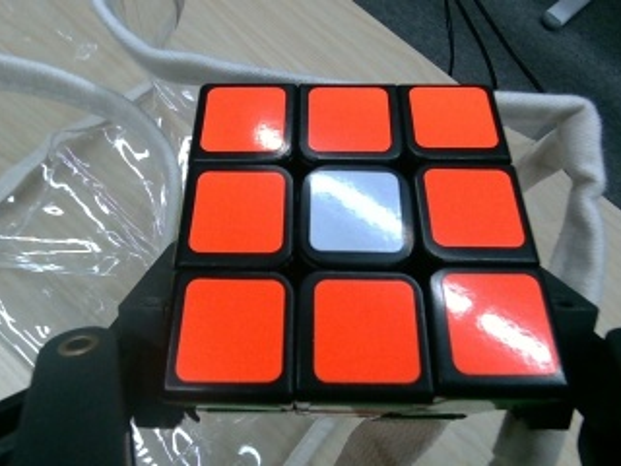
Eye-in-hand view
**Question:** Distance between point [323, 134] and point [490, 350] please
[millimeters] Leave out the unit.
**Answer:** 45

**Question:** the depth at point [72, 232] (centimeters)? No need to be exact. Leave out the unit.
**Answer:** 26

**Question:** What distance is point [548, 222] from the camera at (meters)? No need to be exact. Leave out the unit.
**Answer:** 0.33

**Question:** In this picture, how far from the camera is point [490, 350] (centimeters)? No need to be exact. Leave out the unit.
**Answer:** 6

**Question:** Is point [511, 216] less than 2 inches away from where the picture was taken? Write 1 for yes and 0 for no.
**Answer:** 0

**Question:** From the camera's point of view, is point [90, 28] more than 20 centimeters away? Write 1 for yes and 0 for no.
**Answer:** 1

